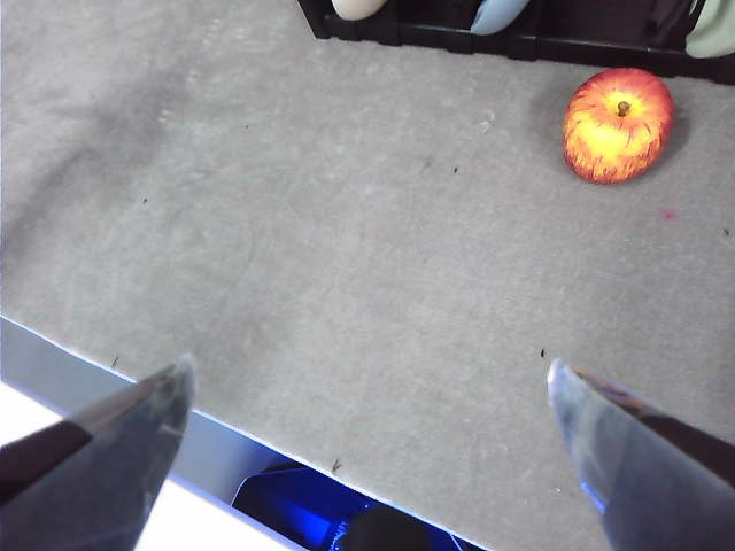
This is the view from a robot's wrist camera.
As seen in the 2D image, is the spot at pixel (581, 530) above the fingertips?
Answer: no
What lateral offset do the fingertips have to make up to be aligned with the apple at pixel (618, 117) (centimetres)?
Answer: 15.7 right
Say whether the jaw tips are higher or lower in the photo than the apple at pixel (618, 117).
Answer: lower
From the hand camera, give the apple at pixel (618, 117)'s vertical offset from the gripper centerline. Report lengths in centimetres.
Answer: 4.5 up
